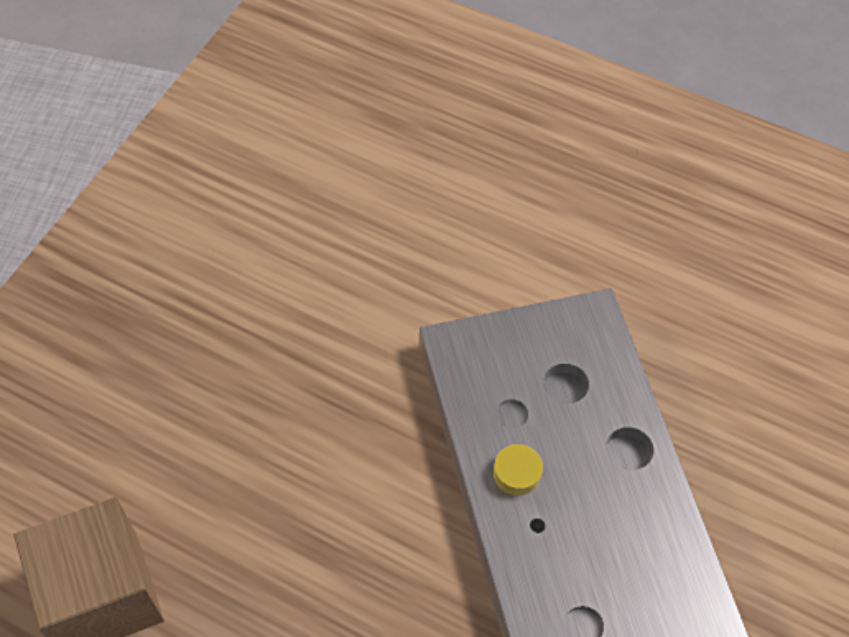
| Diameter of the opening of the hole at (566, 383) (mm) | 21 |
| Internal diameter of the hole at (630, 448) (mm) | 21 |
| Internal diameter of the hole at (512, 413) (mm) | 15 |
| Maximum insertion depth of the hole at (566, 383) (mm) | 9 |
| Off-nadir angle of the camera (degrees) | 32 |
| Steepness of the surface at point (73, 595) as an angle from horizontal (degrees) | 0 |
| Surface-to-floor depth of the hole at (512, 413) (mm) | 3 |
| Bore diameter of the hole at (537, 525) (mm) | 7 |
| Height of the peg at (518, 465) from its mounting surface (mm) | 8 |
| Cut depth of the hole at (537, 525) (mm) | 11 |
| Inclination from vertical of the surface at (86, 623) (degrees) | 0 |
